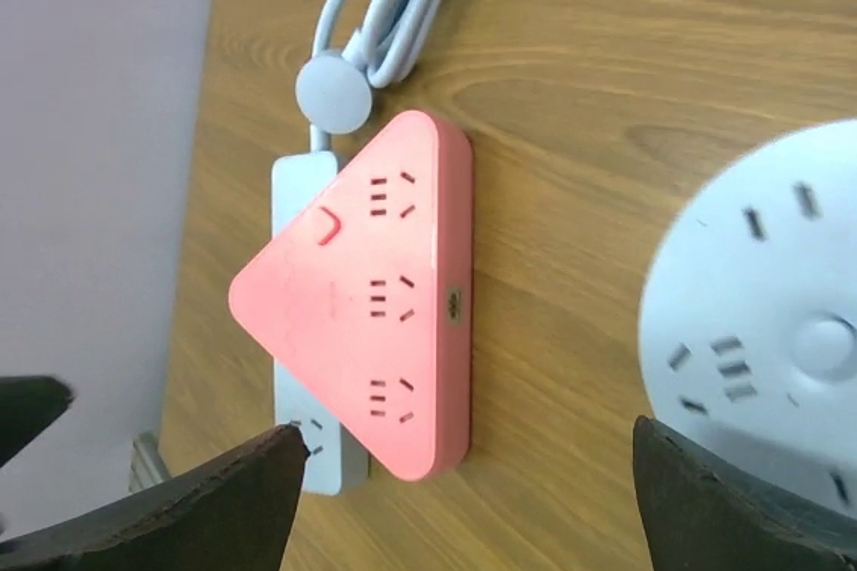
Poking the round white socket block seen at (806, 308) so it drifts away from the pink adapter seen at (355, 297): right or left side, as the camera sees it?
A: left
B: right

A

Is the pink adapter seen at (355, 297)'s pixel column index in the image lower than the round white socket block seen at (806, 308)'s?
A: yes
B: no

A

Imagine walking toward the camera from a point far beyond both objects along its line of sight. Which would you reach second, the round white socket block seen at (806, 308) or the pink adapter seen at (355, 297)?
A: the round white socket block
B: the pink adapter

A

